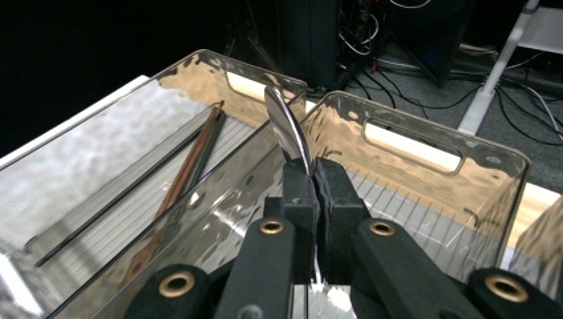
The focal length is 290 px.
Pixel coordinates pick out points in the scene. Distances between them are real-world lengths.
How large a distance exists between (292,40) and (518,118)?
103.2 cm

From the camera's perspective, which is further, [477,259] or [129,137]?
[129,137]

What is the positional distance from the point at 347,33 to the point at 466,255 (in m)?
1.295

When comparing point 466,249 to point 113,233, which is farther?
point 113,233

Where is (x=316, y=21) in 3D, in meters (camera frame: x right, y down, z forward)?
(0.151, -0.581, 1.205)

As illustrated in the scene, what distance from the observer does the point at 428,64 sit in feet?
4.184

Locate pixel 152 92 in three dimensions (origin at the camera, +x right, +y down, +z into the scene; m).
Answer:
(-0.140, -0.074, 0.312)

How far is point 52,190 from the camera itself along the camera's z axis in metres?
0.269

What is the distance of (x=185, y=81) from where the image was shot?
34.2cm

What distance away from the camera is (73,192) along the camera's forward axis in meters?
0.285

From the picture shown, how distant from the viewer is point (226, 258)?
0.757 feet

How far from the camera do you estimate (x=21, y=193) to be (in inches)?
9.83

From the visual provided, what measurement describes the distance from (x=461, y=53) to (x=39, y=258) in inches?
73.44

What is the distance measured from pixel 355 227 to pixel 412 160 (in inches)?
7.75

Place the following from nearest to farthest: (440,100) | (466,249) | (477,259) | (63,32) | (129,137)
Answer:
(477,259) → (466,249) → (129,137) → (63,32) → (440,100)

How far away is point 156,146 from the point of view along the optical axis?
13.34 inches

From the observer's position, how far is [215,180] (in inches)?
8.36

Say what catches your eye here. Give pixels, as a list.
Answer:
- shiny metal spoon (286,133)
